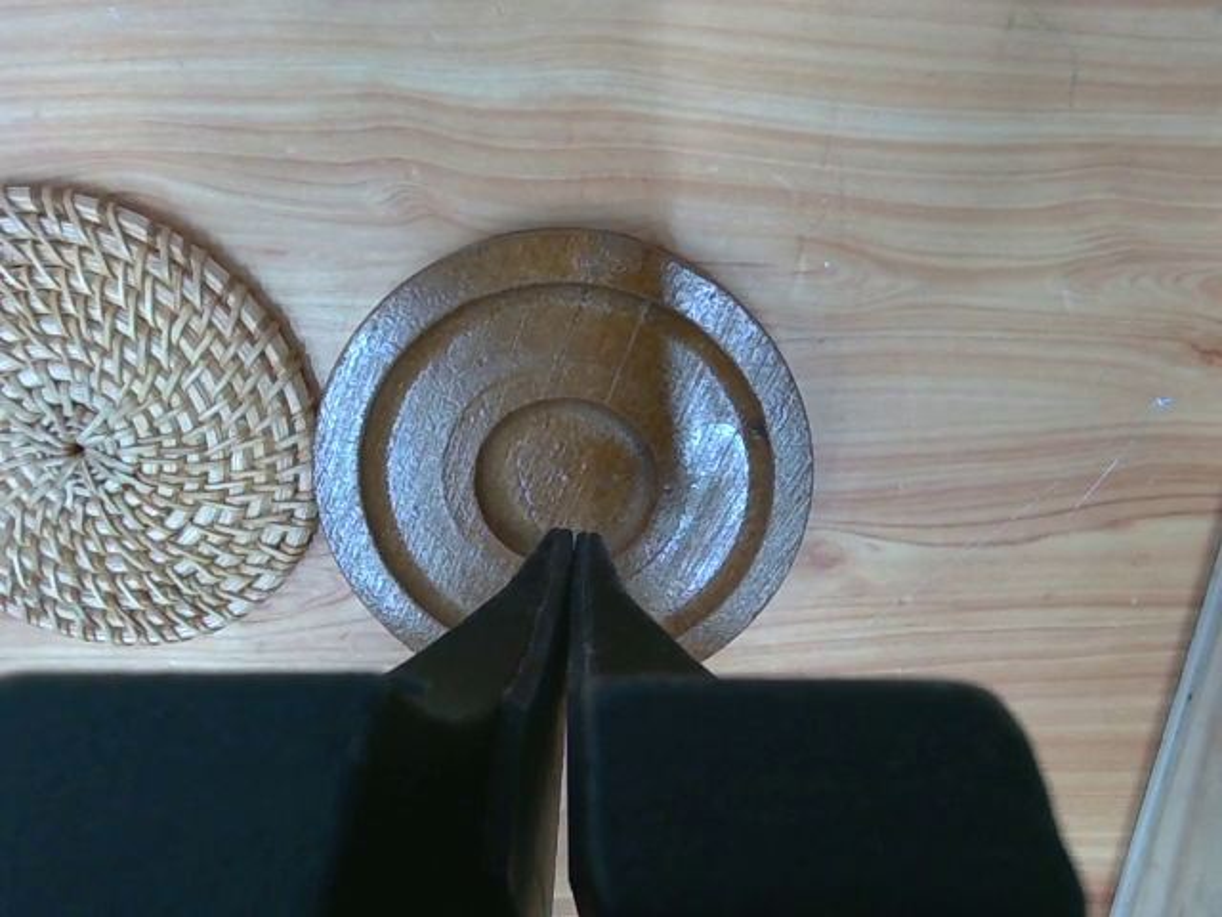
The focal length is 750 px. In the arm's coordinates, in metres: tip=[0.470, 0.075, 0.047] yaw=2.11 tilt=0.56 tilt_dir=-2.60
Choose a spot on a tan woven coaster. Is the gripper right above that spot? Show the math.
Tan woven coaster: at (159, 421)
Where the gripper would land: (577, 511)
Gap right in the image ≈ -0.093 m
Gap up in the image ≈ 0.020 m
Image right, in the arm's axes = (cos(yaw), sin(yaw)) = (cos(2.11), sin(2.11)) = (-0.513, 0.858)
Image up, in the arm's axes = (-sin(yaw), cos(yaw)) = (-0.858, -0.513)
Move = gap right * image right + gap up * image up = -0.093 * (-0.513, 0.858) + 0.020 * (-0.858, -0.513) = (0.031, -0.090) m
Goal = tip + move = (0.470, 0.075) + (0.031, -0.090) = (0.501, -0.015) m
Distance to move = sqrt(0.031^2 + (-0.090)^2) = 0.095 m
Lined up (within 0.02 m)? 0.095 >= 0.02, so no
